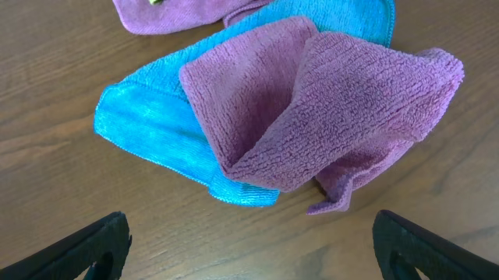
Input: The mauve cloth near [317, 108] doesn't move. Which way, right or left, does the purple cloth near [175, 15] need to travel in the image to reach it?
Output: right
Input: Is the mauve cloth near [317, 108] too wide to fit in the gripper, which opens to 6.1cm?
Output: yep
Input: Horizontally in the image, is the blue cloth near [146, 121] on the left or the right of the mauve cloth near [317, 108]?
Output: left
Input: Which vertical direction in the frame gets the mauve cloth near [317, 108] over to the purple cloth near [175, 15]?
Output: up
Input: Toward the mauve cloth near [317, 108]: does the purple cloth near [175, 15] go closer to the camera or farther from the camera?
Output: closer
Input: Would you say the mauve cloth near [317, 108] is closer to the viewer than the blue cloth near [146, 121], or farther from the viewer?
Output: closer
